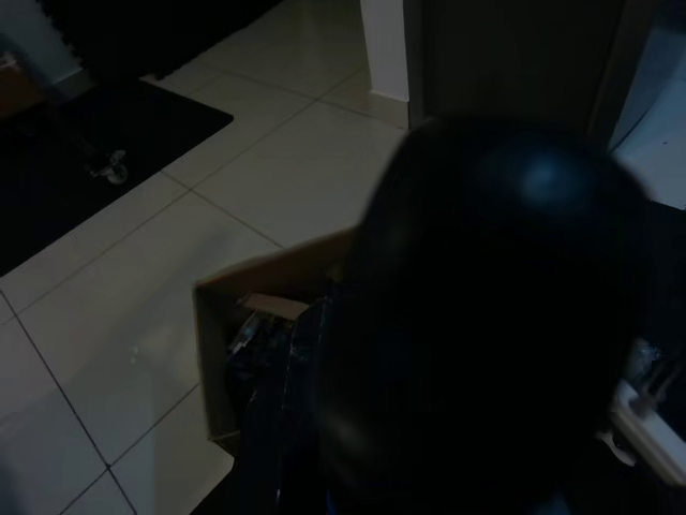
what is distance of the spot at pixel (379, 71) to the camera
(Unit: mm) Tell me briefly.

Close to 1089 mm.

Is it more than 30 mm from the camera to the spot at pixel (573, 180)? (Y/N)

Y

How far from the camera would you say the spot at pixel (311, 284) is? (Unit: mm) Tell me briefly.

Its depth is about 726 mm.

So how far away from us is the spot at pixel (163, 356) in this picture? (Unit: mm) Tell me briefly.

Roughly 794 mm.

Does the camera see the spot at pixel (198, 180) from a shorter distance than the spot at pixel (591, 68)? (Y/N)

N

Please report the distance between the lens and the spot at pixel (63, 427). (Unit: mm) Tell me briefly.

About 744 mm from the camera.

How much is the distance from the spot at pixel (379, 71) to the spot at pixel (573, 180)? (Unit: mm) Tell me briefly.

Estimated: 1138 mm.

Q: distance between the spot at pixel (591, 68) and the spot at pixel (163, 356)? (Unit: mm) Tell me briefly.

984 mm

